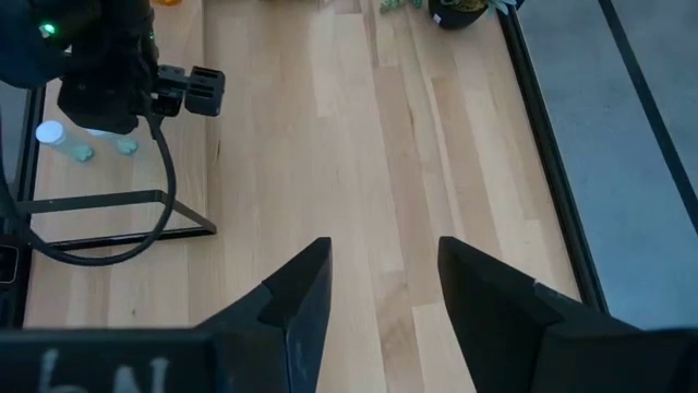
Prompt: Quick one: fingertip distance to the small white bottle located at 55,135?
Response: 16.8 inches

